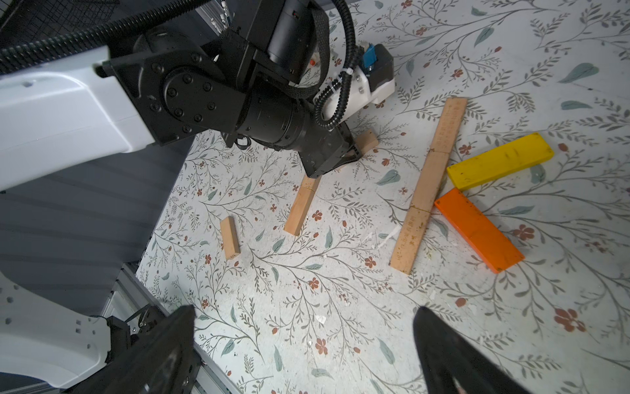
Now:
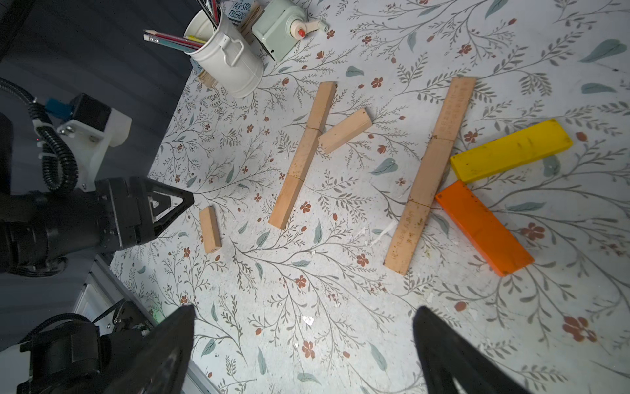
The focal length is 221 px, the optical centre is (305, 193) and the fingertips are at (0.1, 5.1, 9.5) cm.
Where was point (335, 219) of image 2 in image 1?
[344, 226]
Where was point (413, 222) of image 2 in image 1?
[415, 226]
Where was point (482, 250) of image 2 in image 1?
[479, 250]
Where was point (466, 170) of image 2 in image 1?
[461, 179]
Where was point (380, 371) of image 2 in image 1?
[389, 365]
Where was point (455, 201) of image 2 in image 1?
[452, 206]
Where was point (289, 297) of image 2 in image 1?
[303, 298]
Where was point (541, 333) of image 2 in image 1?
[535, 324]
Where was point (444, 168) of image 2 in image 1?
[441, 178]
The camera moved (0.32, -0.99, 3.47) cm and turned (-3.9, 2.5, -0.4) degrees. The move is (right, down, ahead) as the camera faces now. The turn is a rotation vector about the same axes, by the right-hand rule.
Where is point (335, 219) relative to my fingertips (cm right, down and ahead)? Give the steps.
In image 1: (344, 226)
Lens distortion: small
Corrected for the turn = (344, 226) rotated by (3.9, -2.5, 0.4) degrees = (334, 211)
Disparity in y = 211 - 219 = -8 px, too small to triangulate
Depth by eye: about 30.2 cm
Right of the camera: about 4.2 cm
Down from the camera: about 3.4 cm
From the fingertips = (right, down, depth) - fingertips = (4.2, 3.4, 30.2) - (0.1, 5.1, 9.5) = (4.1, -1.7, 20.7) cm
Between the fingers? no
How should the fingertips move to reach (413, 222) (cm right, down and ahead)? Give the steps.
In image 1: (415, 226)
Lens distortion: small
Corrected for the turn = (415, 226) rotated by (3.9, -2.5, 0.4) degrees = (402, 211)
Disparity in x = 402 - 413 = -11 px
Pixels from centre = 402 - 305 = 97 px
Depth = (focal length * move right - pixels from centre * move ahead) / disparity = (221 * 0.32 - 97 * 3.47) / (-11) = (70.72 - 336.59) / (-11) = -265.87 / (-11) = 24.2 cm
Right of the camera: about 11.9 cm
Down from the camera: about 3.0 cm
From the fingertips = (right, down, depth) - fingertips = (11.9, 3.0, 24.2) - (0.1, 5.1, 9.5) = (11.8, -2.1, 14.7) cm
Between the fingers? no
